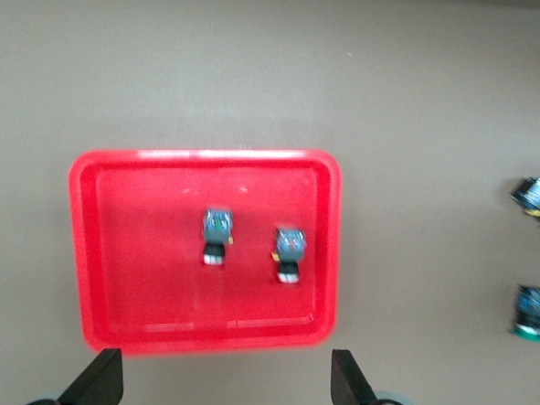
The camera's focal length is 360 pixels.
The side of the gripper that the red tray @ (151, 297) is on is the left.
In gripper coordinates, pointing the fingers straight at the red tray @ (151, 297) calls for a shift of 12.5 cm to the left and 6.6 cm down.
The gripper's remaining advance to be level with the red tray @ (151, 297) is 31.0 cm.
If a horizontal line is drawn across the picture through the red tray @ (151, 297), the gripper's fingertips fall below it.
